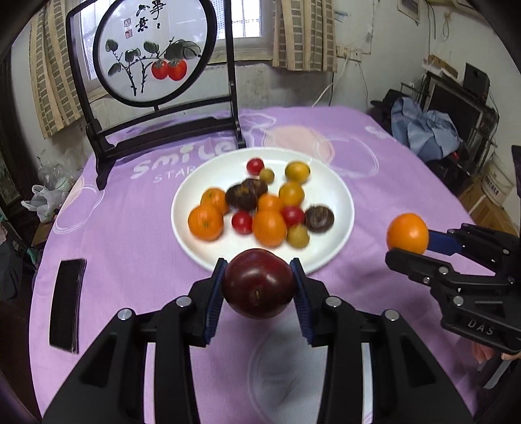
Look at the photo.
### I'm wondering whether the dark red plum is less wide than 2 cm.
no

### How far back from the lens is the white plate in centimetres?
28.0 cm

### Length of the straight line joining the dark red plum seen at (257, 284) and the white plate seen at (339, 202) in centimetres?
23.0 cm

